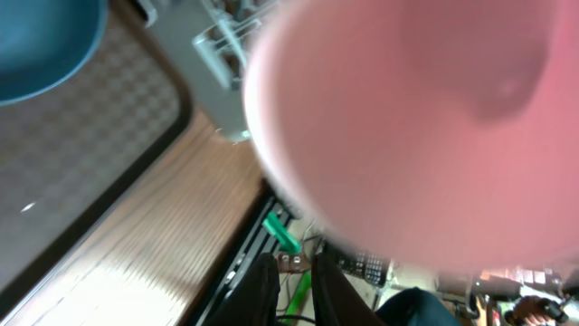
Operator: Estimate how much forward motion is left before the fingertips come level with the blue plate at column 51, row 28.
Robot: 19.5 cm
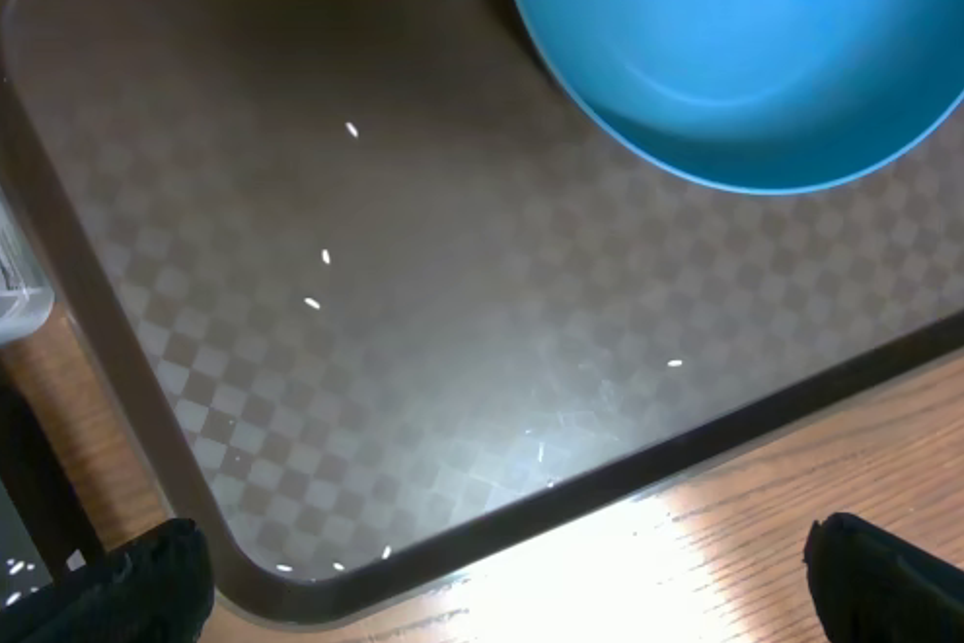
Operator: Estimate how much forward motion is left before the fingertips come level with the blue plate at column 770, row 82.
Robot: 22.5 cm
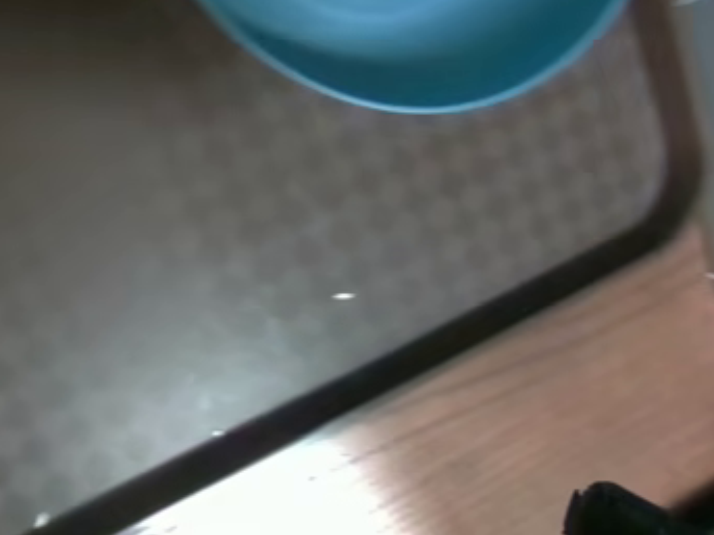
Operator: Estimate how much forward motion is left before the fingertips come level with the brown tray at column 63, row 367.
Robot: 15.2 cm
